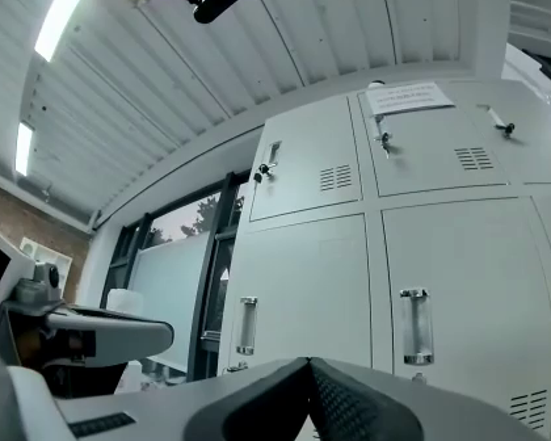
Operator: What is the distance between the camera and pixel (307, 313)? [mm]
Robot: Roughly 292 mm.
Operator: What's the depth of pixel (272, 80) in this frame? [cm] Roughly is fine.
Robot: Roughly 153 cm.
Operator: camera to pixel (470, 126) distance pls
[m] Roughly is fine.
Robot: Roughly 0.31 m.
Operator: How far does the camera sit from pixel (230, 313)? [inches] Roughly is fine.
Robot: Roughly 15 in.
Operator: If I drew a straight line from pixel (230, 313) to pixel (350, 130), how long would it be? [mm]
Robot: Roughly 507 mm.
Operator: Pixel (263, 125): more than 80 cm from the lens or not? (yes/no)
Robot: Yes.
